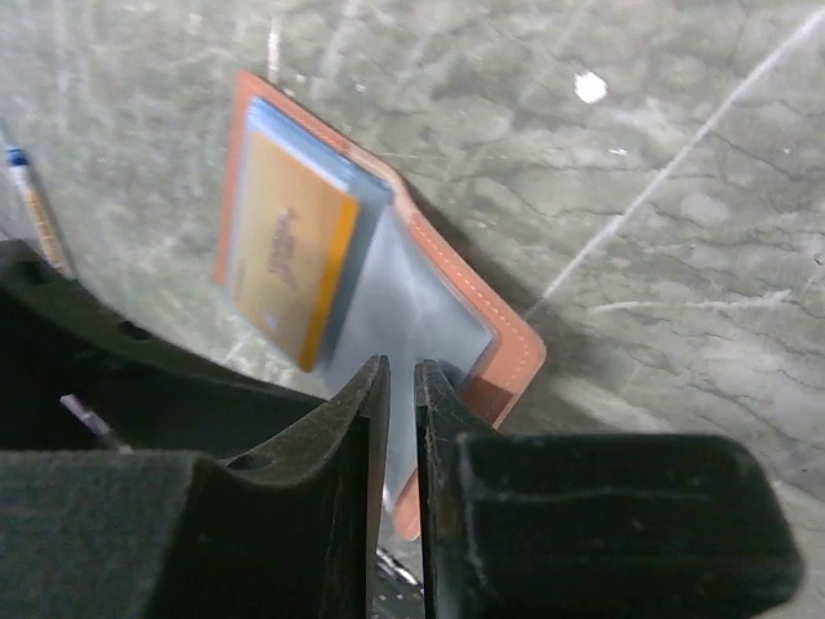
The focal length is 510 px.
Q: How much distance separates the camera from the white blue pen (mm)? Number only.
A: 358
